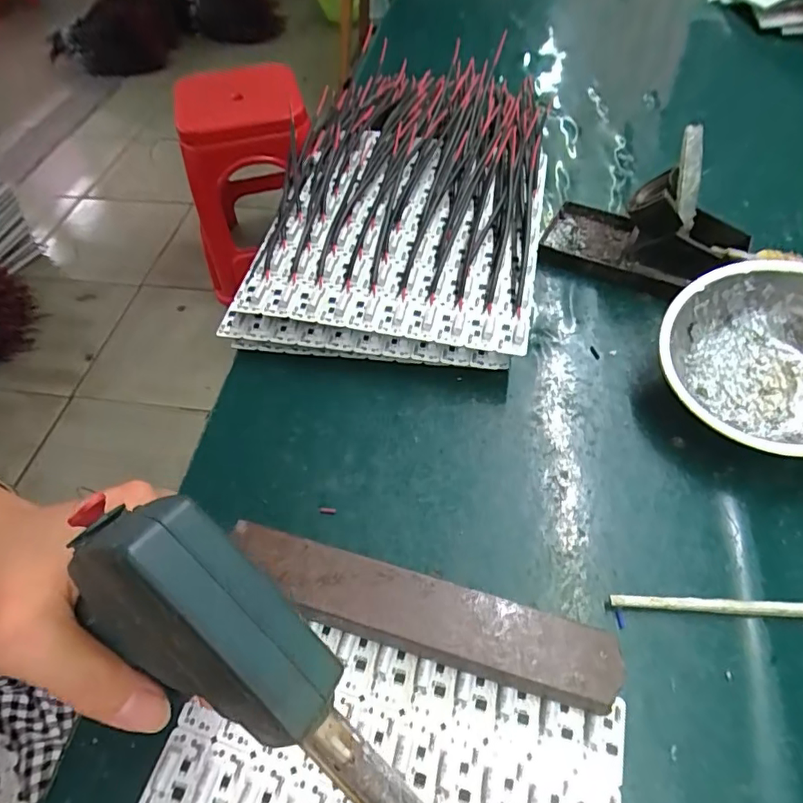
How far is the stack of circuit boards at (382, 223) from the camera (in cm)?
45.5
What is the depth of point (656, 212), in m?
0.348
